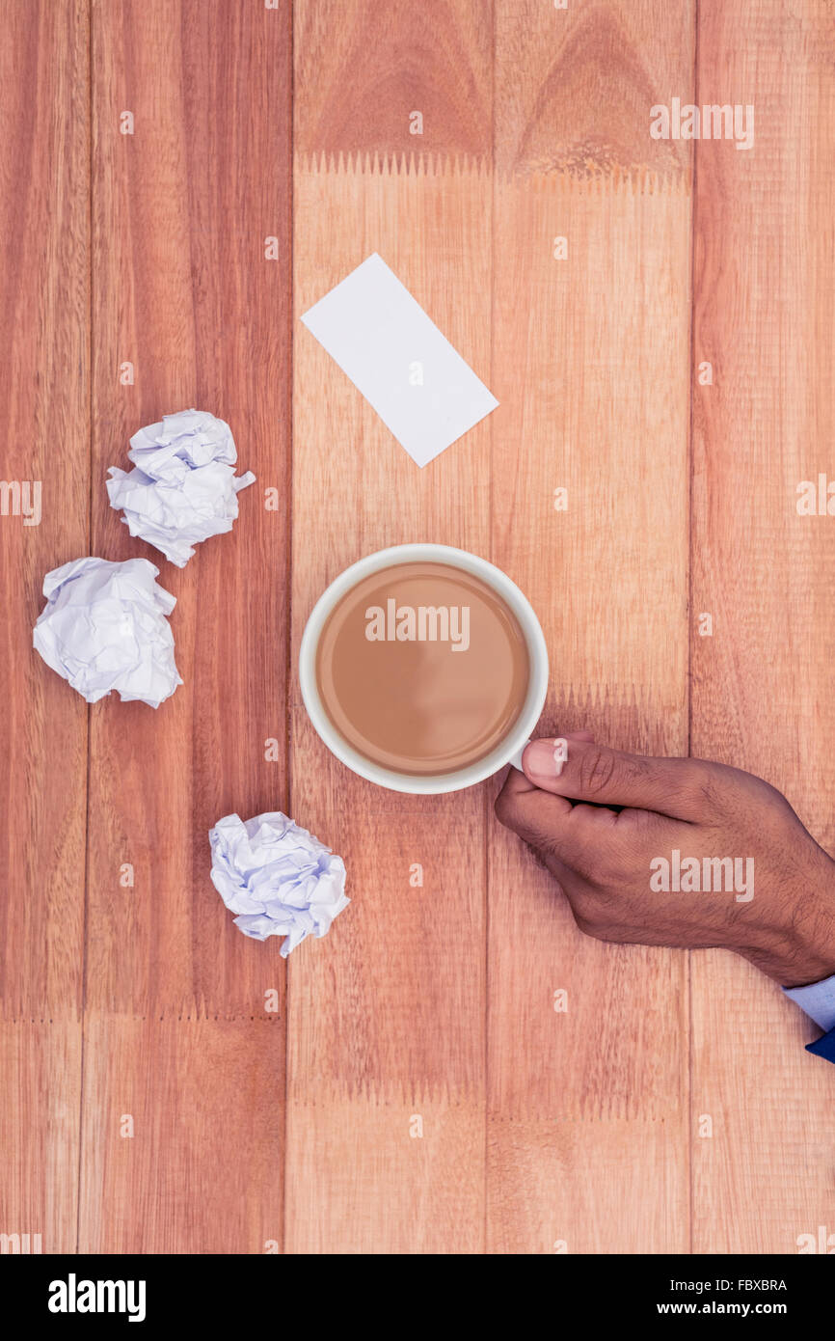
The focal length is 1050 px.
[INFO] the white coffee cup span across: 4 inches.
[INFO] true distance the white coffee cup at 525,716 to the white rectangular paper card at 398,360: 6 inches.
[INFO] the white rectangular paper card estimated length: 3 inches.
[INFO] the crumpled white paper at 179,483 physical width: 2 inches.
